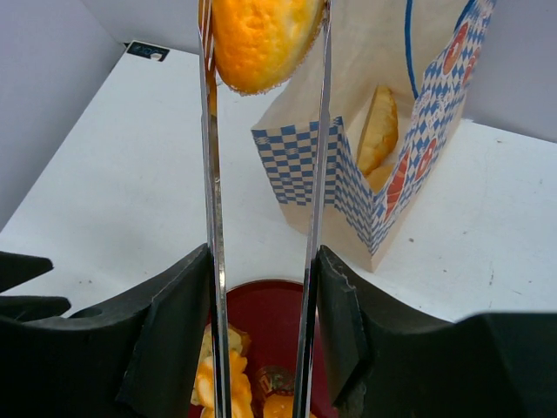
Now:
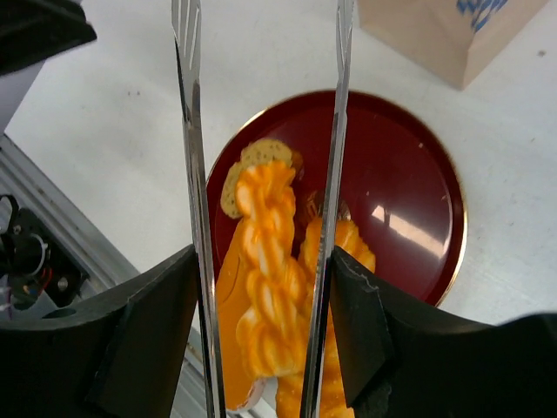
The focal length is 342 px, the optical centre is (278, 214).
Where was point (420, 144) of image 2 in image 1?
hidden
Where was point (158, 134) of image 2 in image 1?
hidden
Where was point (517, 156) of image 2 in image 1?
hidden
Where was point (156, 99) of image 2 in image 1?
[108, 286]
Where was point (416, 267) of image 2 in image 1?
out of view
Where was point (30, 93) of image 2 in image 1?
out of view
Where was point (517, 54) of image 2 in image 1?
[397, 242]
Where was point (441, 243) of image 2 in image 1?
hidden
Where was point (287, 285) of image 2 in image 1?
out of view
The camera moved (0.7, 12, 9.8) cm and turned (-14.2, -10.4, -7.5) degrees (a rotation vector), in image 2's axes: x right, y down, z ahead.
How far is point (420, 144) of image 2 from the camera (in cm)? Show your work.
Match in image 1: hidden, so can't triangulate
Depth by eye ≈ 37.3 cm
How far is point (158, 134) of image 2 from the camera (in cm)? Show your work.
Match in image 1: hidden, so can't triangulate
Depth by eye ≈ 51.2 cm
